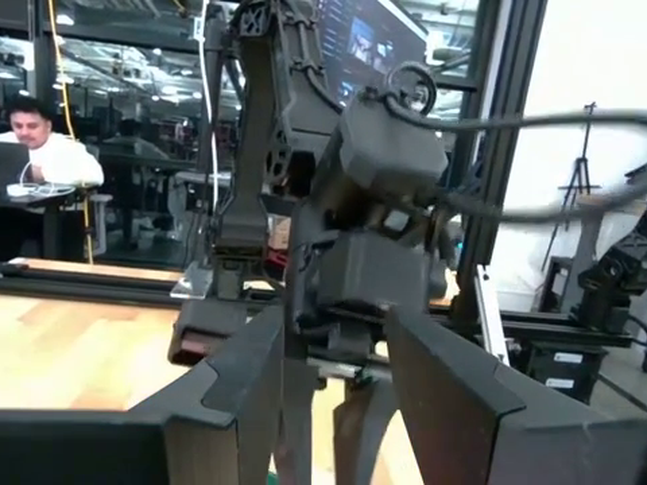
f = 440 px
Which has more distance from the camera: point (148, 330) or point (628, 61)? point (628, 61)
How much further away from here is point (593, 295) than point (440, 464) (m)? about 0.618 m
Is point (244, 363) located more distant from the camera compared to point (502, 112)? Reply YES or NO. NO
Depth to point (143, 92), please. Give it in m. about 3.133 m
